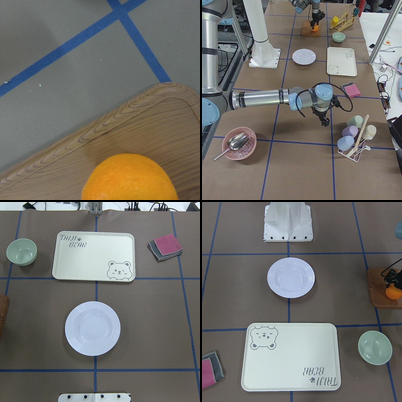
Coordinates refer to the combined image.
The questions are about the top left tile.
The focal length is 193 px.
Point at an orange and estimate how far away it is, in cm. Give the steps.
Position in the image: (129, 176)
Edge pixels: (89, 176), (168, 176)
Span in pixels = 168 - 89 = 79 px
Real span ≈ 6.1 cm
Depth = focal length · real span / span in pixels = 193 · 6.1 / 79 = 14.9 cm
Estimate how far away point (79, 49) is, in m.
0.194
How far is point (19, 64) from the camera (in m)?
0.198
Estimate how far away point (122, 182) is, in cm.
13.4
